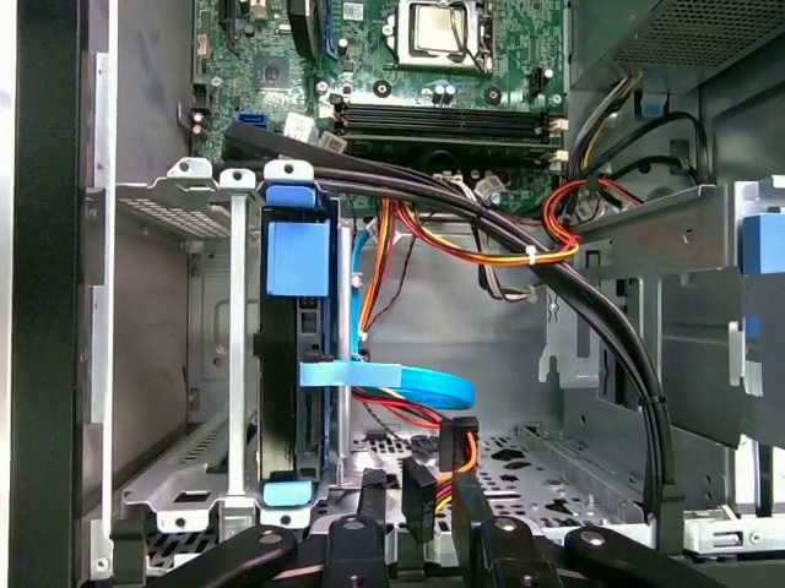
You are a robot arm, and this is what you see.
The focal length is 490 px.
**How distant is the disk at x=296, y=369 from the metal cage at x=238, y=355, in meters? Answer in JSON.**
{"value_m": 0.021}

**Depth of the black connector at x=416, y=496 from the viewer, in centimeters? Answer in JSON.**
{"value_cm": 15.9}

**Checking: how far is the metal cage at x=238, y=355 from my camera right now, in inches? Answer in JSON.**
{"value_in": 6.8}

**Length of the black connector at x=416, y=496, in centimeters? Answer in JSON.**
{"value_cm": 2.7}

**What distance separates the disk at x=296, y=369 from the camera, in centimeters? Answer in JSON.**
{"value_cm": 17.6}

